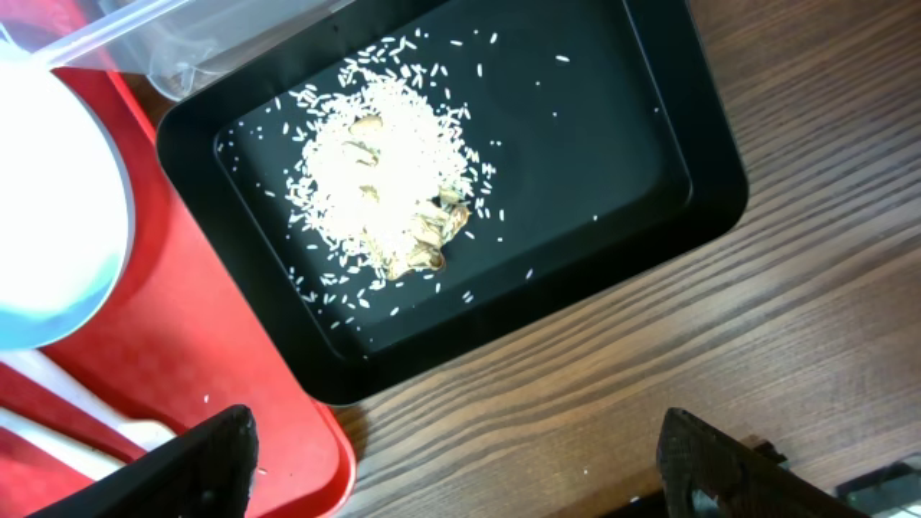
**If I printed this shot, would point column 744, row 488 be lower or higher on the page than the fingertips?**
lower

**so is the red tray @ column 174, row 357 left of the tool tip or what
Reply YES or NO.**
YES

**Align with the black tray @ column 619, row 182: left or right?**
right

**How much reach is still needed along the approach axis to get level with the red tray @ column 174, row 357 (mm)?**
177

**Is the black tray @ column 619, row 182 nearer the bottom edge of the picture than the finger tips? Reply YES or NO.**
NO

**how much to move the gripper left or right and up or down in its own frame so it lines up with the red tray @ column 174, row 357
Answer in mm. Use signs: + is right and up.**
[-187, -116]

